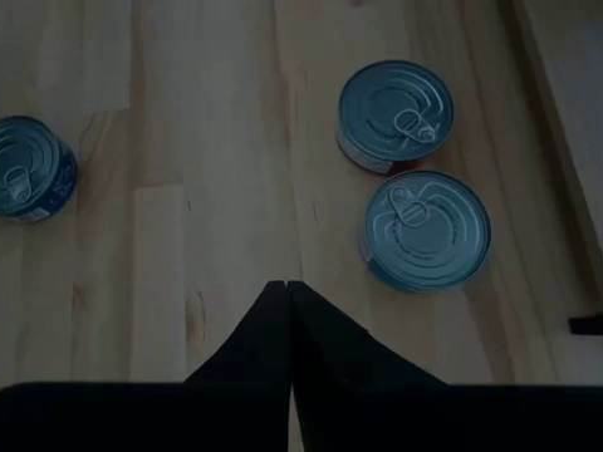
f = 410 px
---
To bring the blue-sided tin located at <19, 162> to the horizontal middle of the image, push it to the right.
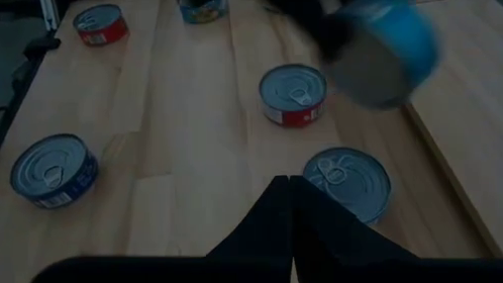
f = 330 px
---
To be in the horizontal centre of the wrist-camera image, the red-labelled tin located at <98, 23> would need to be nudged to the right.
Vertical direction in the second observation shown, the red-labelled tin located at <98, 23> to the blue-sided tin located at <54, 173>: down.
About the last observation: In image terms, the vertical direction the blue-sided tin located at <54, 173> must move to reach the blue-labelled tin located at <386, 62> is up.
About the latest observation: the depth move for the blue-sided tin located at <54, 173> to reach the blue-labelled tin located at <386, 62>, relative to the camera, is closer
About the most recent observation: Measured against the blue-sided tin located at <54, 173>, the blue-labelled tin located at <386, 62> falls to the right in the image.
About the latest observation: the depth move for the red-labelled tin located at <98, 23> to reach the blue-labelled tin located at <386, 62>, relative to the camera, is closer
